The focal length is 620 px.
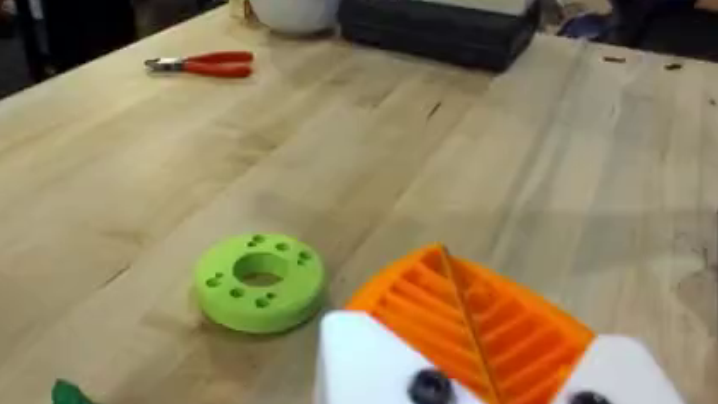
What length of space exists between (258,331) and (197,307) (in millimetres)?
53

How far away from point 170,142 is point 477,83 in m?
0.388

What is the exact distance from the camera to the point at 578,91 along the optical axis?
784mm

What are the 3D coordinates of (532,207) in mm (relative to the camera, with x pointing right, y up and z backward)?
(147, -6, -551)

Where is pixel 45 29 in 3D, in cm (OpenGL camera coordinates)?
(-136.7, 75.1, -263.7)

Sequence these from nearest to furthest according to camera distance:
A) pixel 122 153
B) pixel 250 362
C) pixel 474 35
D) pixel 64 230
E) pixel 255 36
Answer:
1. pixel 250 362
2. pixel 64 230
3. pixel 122 153
4. pixel 474 35
5. pixel 255 36

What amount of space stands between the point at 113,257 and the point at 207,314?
98mm

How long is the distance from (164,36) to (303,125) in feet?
1.089

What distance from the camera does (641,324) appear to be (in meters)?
0.437

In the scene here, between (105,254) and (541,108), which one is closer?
(105,254)

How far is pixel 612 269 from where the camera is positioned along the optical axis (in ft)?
1.599

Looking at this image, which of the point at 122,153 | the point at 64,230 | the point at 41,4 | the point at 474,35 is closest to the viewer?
the point at 64,230

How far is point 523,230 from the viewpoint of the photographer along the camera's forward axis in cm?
52.2

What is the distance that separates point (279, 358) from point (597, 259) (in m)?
0.264

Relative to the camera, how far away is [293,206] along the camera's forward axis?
0.523 meters

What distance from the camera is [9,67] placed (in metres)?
3.072

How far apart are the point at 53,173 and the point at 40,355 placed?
229 mm

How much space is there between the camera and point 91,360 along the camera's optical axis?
361 mm

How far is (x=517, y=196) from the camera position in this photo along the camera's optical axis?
56.6 centimetres

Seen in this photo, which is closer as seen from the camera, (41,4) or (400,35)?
(400,35)

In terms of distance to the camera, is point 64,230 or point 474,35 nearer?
point 64,230

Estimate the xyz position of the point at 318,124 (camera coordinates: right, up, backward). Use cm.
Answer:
(-4.3, 8.1, -66.1)

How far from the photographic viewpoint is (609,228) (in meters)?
0.536
